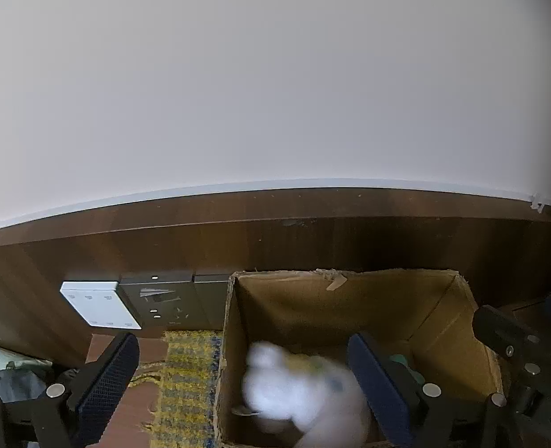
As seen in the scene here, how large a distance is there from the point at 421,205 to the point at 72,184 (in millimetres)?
358

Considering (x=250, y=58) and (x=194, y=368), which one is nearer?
(x=250, y=58)

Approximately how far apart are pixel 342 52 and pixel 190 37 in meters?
0.121

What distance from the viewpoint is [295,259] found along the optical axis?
9.88 inches

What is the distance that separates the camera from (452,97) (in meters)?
0.205

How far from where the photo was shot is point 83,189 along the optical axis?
9.20 inches

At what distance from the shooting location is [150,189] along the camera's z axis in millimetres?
245

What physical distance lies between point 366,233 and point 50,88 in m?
0.328

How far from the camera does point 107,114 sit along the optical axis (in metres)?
0.197

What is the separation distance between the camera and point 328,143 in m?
0.238

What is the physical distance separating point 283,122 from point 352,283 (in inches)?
6.20

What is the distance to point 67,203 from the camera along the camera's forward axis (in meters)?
0.238

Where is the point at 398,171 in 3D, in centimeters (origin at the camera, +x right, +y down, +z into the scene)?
(12.6, -5.6, 25.7)

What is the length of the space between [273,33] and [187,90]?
0.278ft

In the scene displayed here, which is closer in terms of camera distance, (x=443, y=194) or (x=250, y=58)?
(x=250, y=58)

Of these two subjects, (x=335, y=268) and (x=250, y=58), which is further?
(x=335, y=268)

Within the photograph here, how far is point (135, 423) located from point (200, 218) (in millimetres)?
272

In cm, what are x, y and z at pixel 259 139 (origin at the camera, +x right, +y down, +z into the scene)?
(-1.3, -7.4, 23.1)

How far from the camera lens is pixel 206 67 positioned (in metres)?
0.190

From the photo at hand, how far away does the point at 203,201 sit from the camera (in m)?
0.246

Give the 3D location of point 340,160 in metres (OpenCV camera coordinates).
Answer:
(0.061, -0.060, 0.247)
